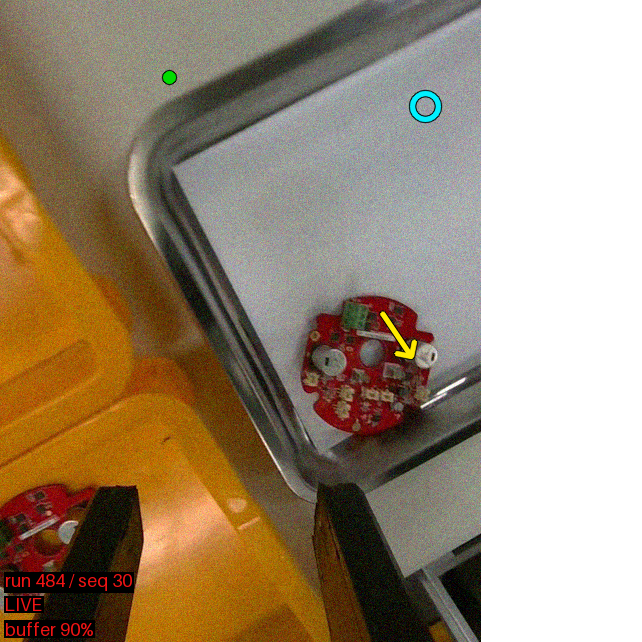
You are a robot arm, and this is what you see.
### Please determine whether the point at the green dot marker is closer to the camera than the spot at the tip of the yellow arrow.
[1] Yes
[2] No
1

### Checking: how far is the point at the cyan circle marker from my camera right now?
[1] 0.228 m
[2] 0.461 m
1

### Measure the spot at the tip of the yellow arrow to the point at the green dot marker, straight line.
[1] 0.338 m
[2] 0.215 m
2

